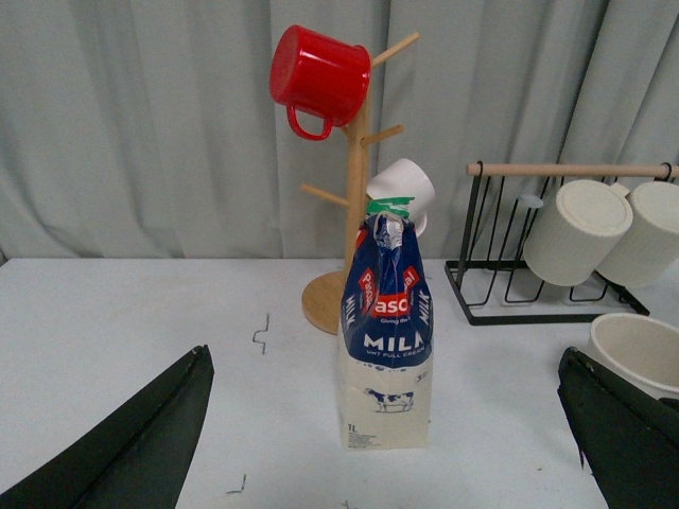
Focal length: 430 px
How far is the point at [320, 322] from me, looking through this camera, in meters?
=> 0.487
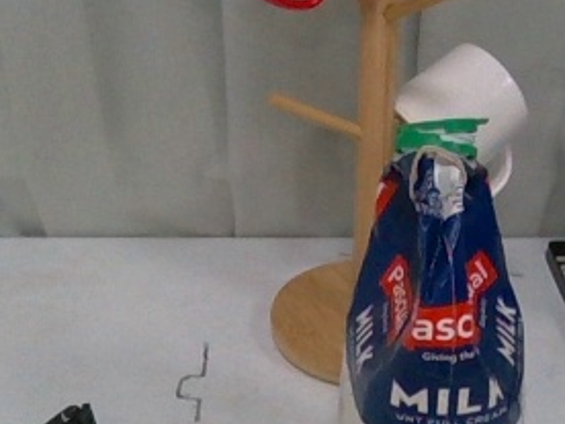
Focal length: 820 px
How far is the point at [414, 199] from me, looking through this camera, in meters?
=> 0.278
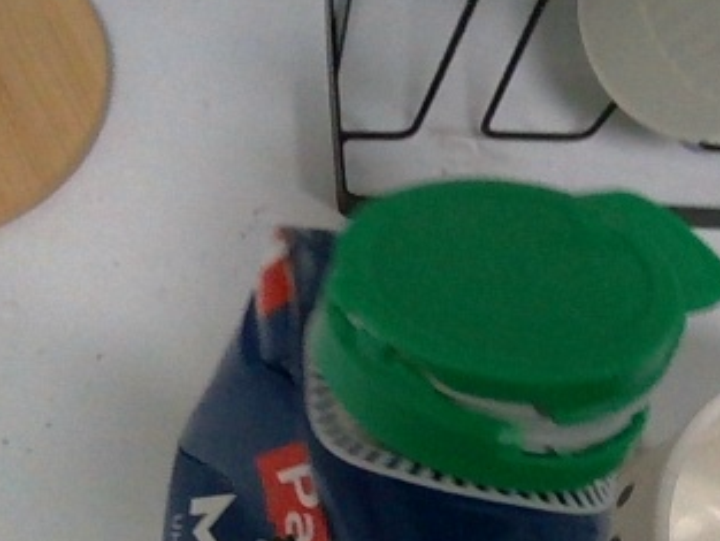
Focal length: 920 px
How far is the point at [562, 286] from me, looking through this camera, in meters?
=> 0.089
